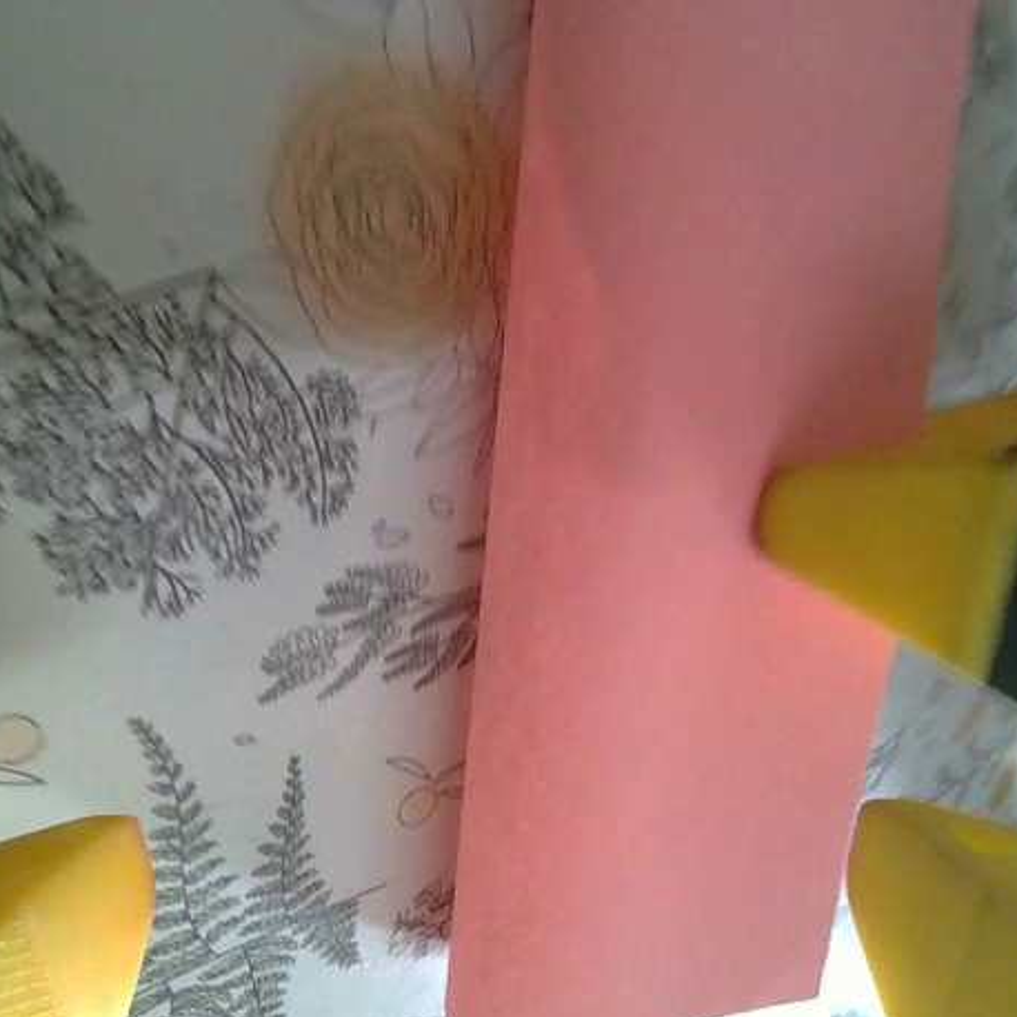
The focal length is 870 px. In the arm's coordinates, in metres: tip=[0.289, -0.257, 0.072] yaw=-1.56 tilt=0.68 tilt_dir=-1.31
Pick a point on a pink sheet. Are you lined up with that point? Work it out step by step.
Pink sheet: pixel (738, 160)
Where the gripper would land, going straight down: (277, 673)
Error right in the picture ≈ 0.066 m
Error up in the picture ≈ 0.075 m
Picture right, in the arm's axes = (cos(yaw), sin(yaw)) = (cos(-1.56), sin(-1.56)) = (0.011, -1.000)
Picture up, in the arm's axes = (-sin(yaw), cos(yaw)) = (1.000, 0.011)
Move = error right * picture right + error up * picture up = 0.066 * (0.011, -1.000) + 0.075 * (1.000, 0.011) = (0.076, -0.065) m
Goal = tip + move = (0.289, -0.257) + (0.076, -0.065) = (0.365, -0.322) m
Length of the move = sqrt(0.076^2 + (-0.065)^2) = 0.100 m
Lined up (within 0.02 m)? 0.100 >= 0.02, so no
